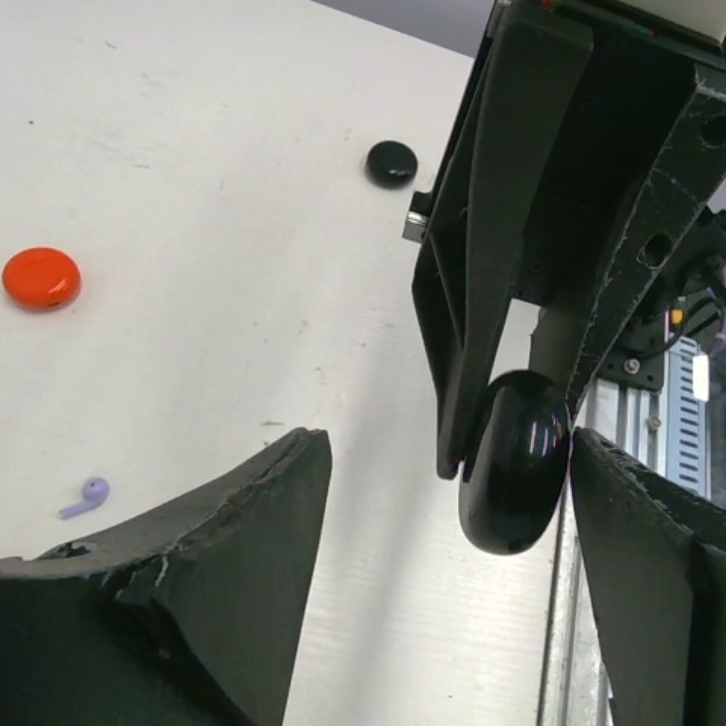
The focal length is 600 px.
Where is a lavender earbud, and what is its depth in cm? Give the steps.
Position in the image: (99, 487)
Endpoints: (68, 518), (105, 481)
Span in the image = √((105 − 68)² + (518 − 481)²) = 52 px
Actual span ≈ 3.2 cm
Depth = focal length × actual span ÷ span in the image = 600 × 3.2 ÷ 52 = 36.9 cm
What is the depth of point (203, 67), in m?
0.575
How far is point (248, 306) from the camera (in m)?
0.480
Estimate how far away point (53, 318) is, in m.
0.438
